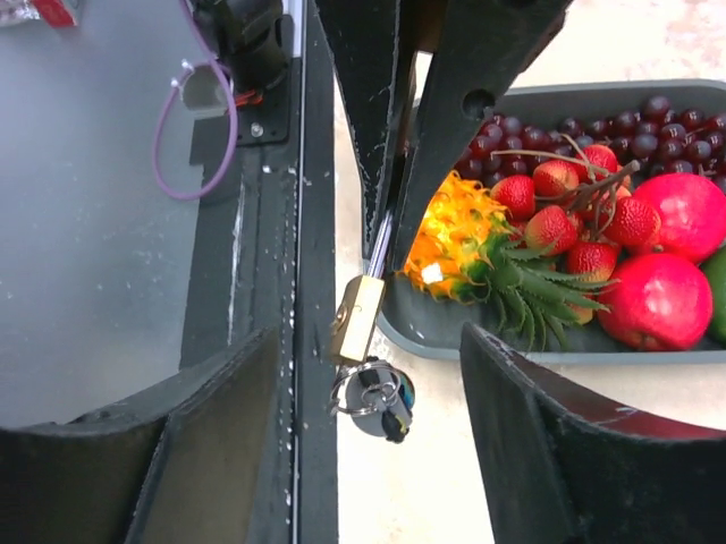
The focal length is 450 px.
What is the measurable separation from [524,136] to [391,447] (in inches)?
11.87

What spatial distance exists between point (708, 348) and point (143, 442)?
41.2 cm

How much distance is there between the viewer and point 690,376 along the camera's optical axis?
0.368 metres

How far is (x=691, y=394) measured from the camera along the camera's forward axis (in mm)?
364

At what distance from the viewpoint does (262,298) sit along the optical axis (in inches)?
17.35

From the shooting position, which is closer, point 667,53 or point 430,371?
point 430,371

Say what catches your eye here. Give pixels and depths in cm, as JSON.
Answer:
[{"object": "dark-headed key", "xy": [394, 424], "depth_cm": 14.9}]

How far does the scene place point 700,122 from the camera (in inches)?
15.43

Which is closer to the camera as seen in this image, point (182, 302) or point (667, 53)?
point (182, 302)

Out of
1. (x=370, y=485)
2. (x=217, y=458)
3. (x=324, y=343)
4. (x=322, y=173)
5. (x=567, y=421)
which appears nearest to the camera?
(x=567, y=421)

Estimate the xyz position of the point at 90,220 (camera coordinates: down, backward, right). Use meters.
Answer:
(-0.066, -0.498, -0.317)

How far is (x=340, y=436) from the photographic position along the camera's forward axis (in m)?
0.390

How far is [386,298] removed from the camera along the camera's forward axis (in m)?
0.392

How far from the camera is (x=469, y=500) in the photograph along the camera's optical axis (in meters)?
0.358

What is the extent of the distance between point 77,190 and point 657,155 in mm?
611

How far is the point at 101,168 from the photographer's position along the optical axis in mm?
524

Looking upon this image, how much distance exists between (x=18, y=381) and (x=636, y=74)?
720 mm

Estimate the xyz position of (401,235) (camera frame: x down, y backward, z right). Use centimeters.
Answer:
(-1.5, -15.4, 1.0)
